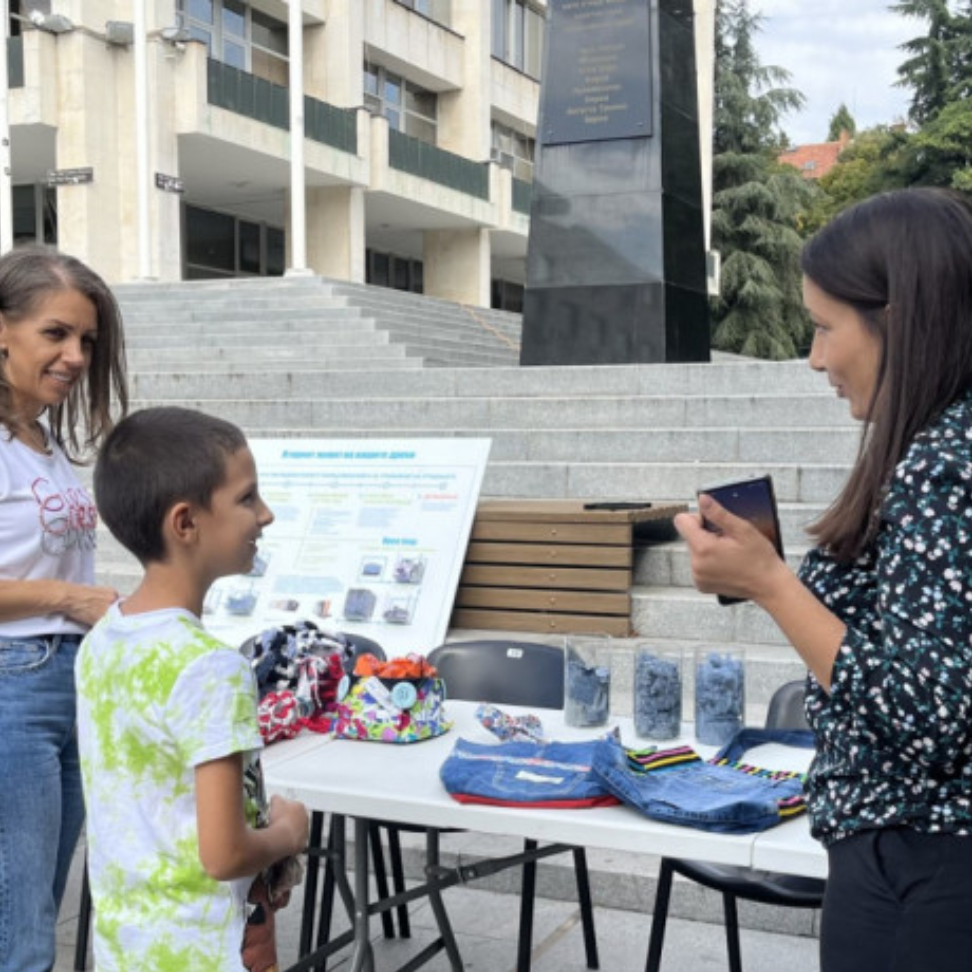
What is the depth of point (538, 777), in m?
2.824
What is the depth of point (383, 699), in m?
3.305
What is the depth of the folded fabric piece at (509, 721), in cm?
328.1
